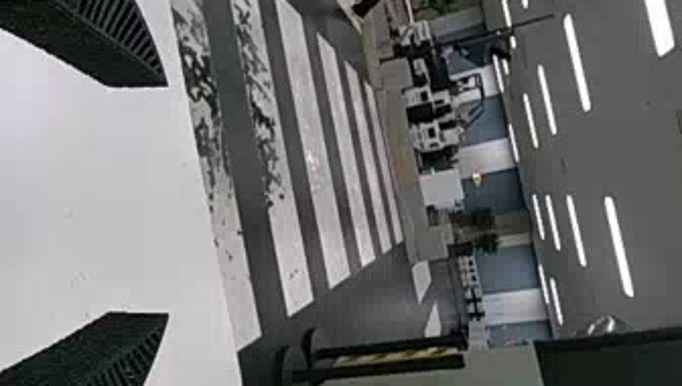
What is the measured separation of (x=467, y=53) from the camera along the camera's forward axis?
627.5 cm

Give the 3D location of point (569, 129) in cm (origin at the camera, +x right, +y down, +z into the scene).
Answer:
(356.6, -100.1, 702.8)

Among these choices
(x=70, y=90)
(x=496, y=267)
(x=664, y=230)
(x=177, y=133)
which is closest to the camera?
(x=70, y=90)

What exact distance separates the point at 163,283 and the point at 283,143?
2.423 metres

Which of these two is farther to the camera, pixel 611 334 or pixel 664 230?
pixel 664 230

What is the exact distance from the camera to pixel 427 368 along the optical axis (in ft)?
6.685

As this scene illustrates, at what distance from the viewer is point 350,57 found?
532.3 cm

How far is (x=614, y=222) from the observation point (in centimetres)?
560.4

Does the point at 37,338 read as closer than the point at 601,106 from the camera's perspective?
Yes

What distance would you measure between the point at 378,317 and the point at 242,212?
2.497 metres

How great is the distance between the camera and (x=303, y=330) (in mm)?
2586

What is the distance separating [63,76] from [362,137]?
4.761 m

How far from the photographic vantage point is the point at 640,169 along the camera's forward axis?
14.852 ft

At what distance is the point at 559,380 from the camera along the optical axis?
129.5 centimetres

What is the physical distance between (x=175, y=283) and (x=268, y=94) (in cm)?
242.7

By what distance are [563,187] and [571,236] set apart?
39.16 inches

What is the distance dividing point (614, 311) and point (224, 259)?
21.679 feet

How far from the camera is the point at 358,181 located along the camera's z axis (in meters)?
4.539

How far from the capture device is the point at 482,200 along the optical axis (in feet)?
47.959

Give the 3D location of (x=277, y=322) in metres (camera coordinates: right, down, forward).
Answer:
(-0.337, 0.677, 2.293)

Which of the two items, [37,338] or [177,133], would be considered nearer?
[37,338]

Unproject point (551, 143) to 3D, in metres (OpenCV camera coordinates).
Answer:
(4.019, -0.953, 8.603)

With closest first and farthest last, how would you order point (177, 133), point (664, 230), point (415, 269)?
point (177, 133), point (664, 230), point (415, 269)
